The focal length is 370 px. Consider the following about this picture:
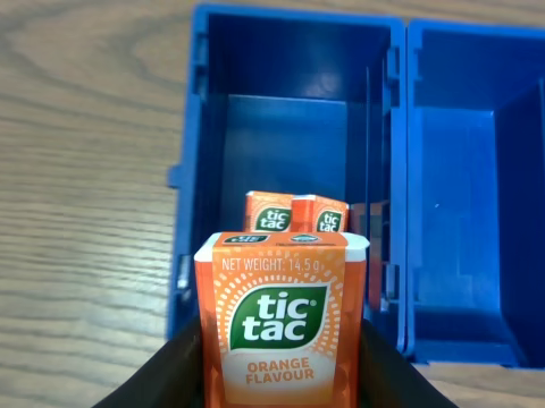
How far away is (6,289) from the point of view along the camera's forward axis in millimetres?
227

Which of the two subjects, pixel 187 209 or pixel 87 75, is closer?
pixel 187 209

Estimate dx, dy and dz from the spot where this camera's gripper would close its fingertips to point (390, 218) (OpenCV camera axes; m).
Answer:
(0.049, -0.030, 0.060)

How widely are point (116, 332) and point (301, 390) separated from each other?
18.1 centimetres

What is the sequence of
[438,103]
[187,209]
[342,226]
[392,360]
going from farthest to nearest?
[438,103], [342,226], [187,209], [392,360]

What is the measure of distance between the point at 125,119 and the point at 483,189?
24.2 centimetres

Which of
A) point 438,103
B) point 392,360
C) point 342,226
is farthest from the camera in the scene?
point 438,103

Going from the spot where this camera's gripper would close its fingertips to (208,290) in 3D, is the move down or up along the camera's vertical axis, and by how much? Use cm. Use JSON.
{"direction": "up", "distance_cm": 1.8}

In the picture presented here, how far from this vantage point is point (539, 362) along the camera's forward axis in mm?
196

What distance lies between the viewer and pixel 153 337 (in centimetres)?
22.5

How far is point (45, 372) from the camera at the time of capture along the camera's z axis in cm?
22.0

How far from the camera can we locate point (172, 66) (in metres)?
0.25

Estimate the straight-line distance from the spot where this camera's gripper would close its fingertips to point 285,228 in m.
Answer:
0.11

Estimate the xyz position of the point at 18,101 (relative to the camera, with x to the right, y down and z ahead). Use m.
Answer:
(-0.170, -0.069, 0.245)

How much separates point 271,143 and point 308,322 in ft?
0.58

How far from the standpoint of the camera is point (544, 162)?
20.0 centimetres

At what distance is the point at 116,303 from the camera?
0.23m

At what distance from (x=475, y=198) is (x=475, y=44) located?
0.10m

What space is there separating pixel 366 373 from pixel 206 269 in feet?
0.12

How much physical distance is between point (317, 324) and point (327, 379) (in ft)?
0.04

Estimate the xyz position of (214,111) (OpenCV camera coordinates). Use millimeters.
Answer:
(-31, -49, 193)

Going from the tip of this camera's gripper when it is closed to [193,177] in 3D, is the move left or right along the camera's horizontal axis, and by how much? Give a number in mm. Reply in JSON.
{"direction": "left", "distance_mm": 34}

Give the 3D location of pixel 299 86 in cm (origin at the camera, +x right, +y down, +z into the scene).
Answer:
(1.7, -7.4, 23.3)

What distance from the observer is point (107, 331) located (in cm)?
22.4

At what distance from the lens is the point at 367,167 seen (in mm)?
195

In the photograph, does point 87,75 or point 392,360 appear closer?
point 392,360

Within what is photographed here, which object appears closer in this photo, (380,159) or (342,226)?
(380,159)
